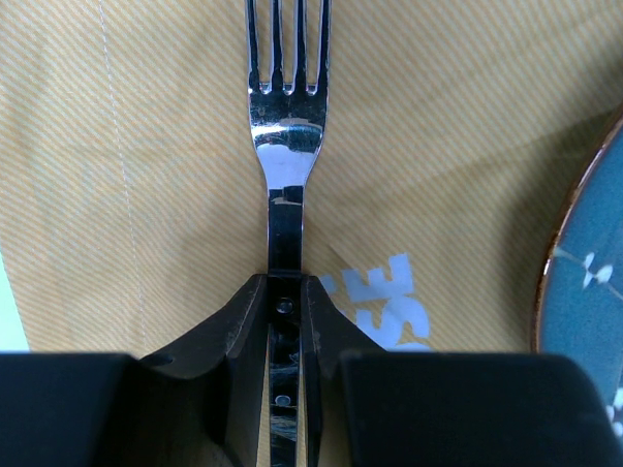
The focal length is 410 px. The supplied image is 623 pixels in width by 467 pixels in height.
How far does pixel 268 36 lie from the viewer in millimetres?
113

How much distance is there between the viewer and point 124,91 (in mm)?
117

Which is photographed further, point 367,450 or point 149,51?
point 149,51

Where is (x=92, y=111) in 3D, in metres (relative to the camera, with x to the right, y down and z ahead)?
(-0.066, -0.037, 0.118)

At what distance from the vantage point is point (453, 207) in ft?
0.44

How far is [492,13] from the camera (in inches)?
4.50

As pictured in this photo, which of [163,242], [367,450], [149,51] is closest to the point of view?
[367,450]

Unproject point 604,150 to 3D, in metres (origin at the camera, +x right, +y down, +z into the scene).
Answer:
(0.077, -0.022, 0.107)

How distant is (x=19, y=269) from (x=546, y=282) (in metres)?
0.17

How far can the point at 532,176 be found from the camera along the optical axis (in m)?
0.13

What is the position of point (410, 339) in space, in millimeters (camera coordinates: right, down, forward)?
(38, 40, 153)

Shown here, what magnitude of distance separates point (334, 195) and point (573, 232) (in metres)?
0.07

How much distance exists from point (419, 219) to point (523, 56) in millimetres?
56

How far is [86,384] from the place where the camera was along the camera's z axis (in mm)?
32

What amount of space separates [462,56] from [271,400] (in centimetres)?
13.6

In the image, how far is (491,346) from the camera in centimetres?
15.7

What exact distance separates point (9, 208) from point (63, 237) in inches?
0.73

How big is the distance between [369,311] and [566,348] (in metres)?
0.07

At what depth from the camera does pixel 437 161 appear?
12.8 centimetres

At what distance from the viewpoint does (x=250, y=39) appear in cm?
11.2

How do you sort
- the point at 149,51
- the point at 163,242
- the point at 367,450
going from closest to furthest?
the point at 367,450 < the point at 149,51 < the point at 163,242
